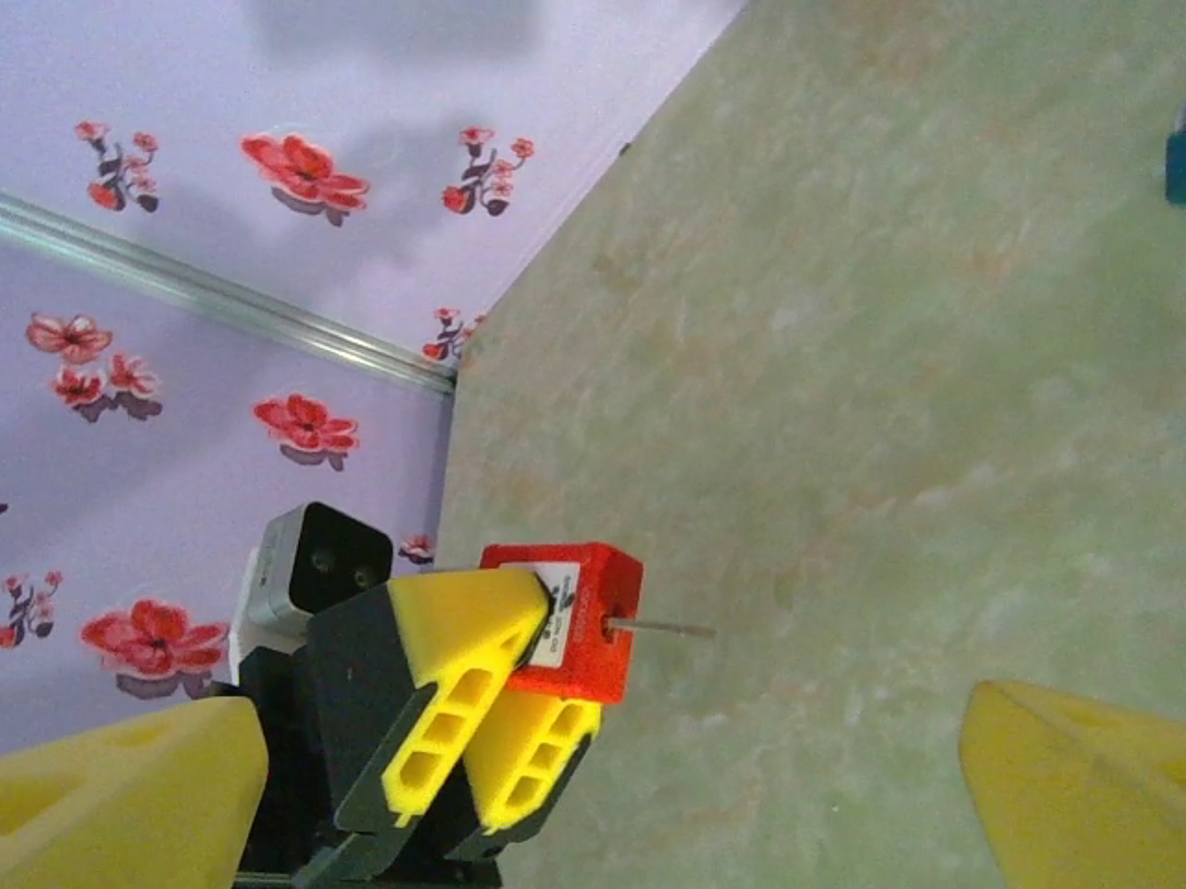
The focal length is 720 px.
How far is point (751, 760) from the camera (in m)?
0.331
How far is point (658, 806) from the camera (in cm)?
37.0
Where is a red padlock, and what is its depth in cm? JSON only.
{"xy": [579, 658], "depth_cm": 17.6}
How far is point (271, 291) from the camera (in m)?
0.829
